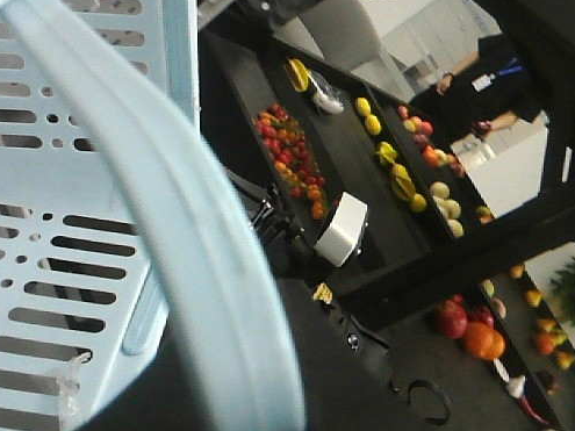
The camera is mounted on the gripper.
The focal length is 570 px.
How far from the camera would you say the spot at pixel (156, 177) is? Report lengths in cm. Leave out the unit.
7.8

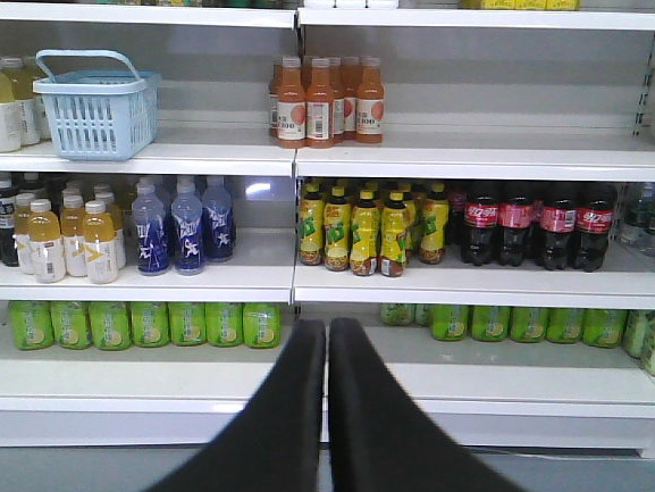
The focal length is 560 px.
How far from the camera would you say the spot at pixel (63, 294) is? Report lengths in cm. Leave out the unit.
126.4

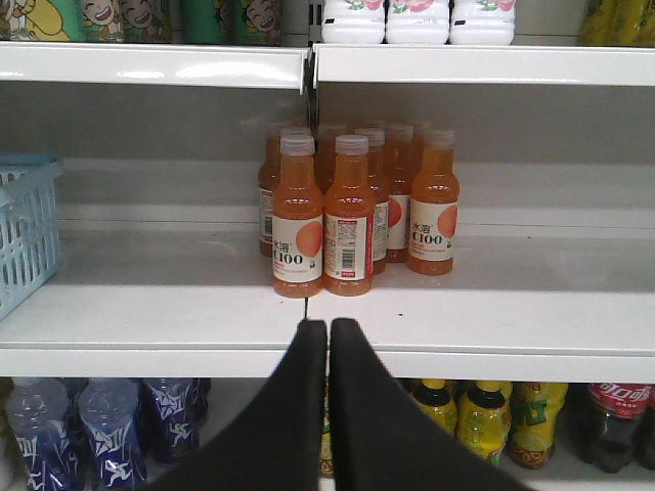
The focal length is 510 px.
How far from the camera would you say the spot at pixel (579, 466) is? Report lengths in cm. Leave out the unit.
76.2

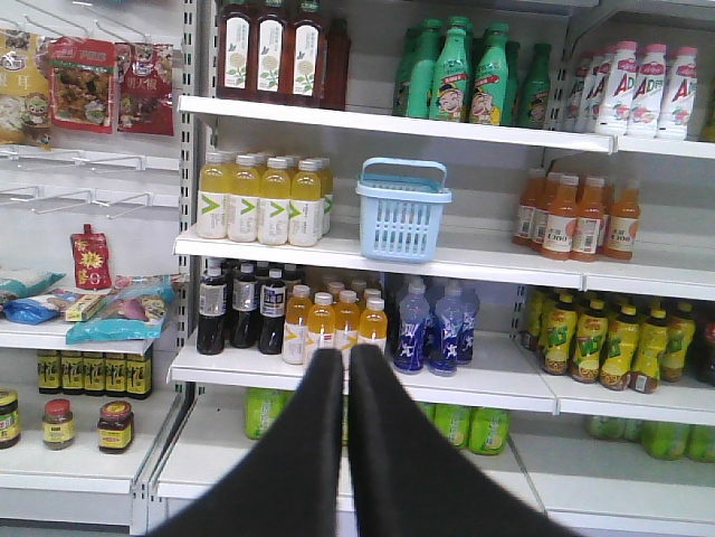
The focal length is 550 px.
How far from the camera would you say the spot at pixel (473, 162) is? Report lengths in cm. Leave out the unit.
148.0

